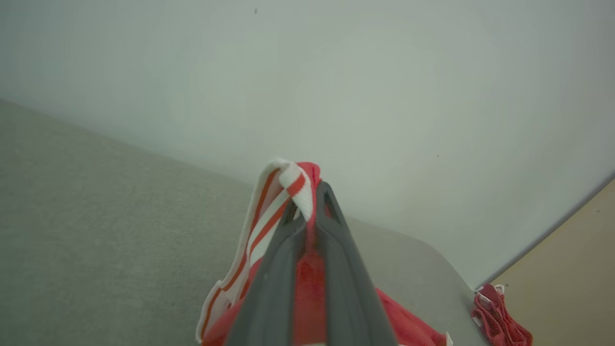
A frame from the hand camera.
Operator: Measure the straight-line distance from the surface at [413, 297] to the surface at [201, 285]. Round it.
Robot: Roughly 14 inches in a straight line.
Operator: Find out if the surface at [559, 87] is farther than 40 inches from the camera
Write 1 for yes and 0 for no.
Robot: 0
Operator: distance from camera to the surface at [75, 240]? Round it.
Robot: The depth is 7 inches.
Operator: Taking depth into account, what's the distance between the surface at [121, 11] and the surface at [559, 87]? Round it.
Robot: roughly 40 inches
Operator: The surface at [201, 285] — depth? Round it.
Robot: 8 inches, roughly.
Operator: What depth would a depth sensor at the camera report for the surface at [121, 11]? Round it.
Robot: Somewhere near 14 inches.
